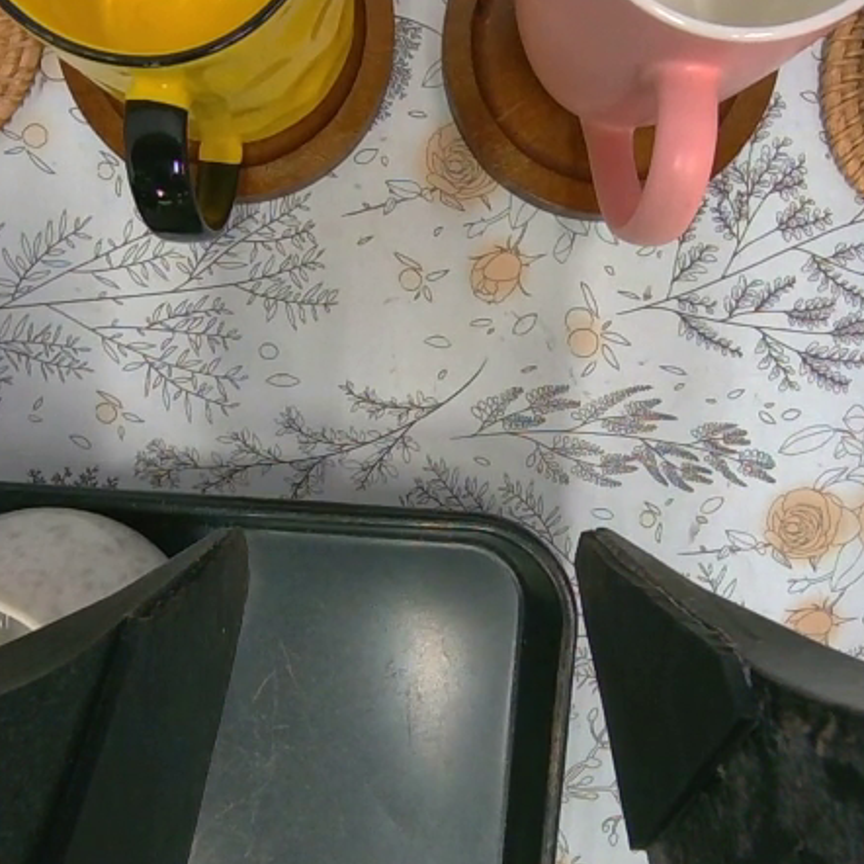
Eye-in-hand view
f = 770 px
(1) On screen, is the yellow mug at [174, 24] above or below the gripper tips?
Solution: Above.
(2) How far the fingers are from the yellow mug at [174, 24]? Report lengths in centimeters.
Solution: Approximately 19.4 centimeters.
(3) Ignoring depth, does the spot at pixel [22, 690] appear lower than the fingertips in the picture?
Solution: Yes.
